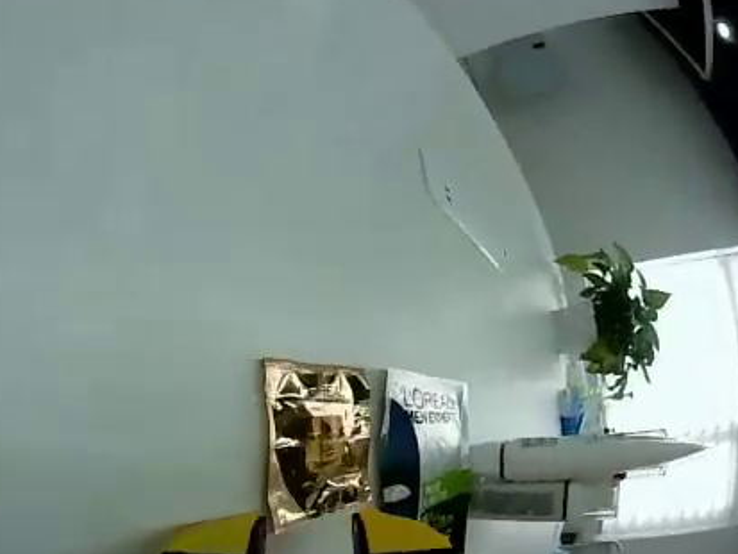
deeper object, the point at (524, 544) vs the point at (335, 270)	the point at (524, 544)
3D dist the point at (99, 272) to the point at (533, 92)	3279mm
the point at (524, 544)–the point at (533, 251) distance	616mm
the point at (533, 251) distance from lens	825mm
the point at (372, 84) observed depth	284mm
